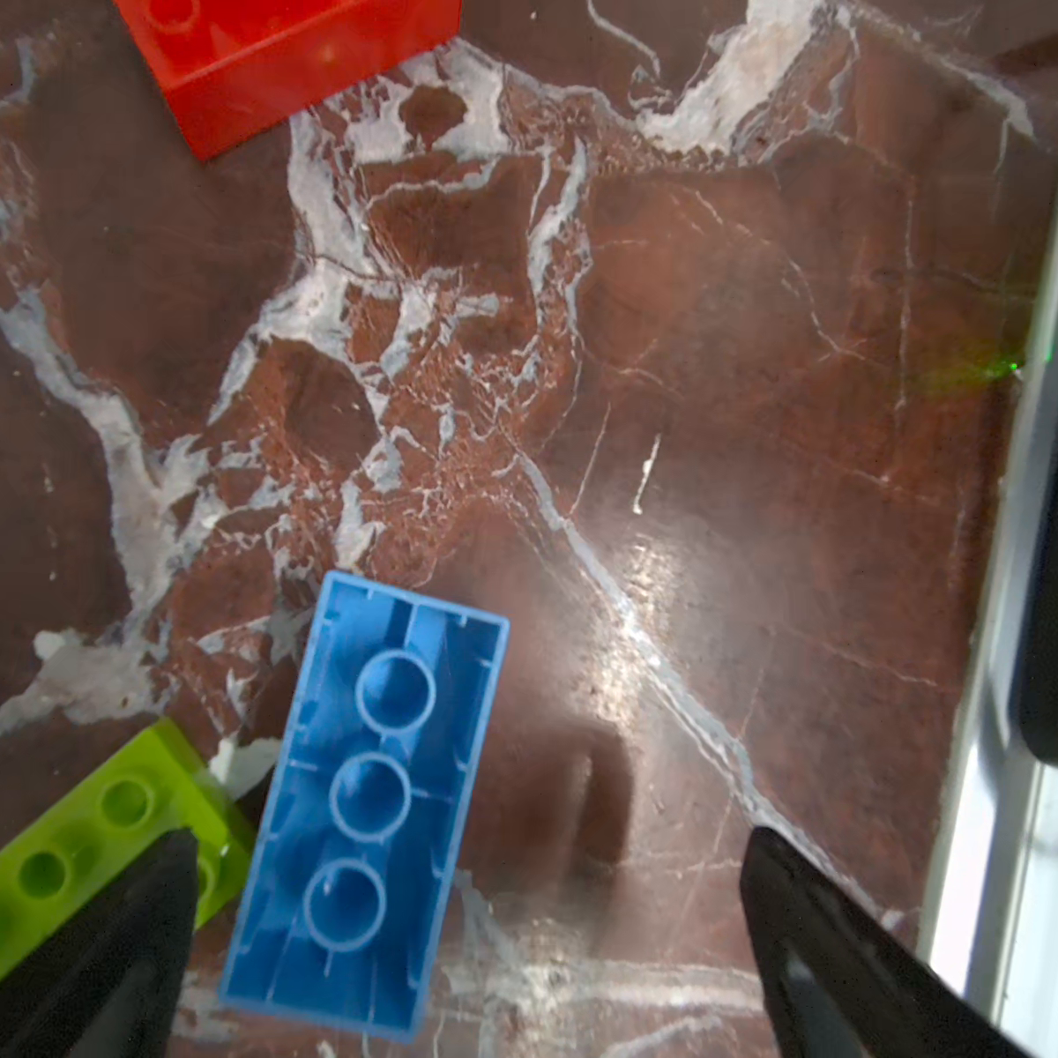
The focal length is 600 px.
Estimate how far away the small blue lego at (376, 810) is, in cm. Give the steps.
True span ≈ 3.1 cm
Edge pixels: (272, 786), (462, 830)
Span in pixels = √((462 - 272)² + (830 - 786)²) = 195 px
Depth = focal length × true span / span in pixels = 600 × 3.1 / 195 = 9.5 cm
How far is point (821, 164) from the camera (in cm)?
14.1
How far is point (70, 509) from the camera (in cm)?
11.6
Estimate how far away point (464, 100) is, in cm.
13.2
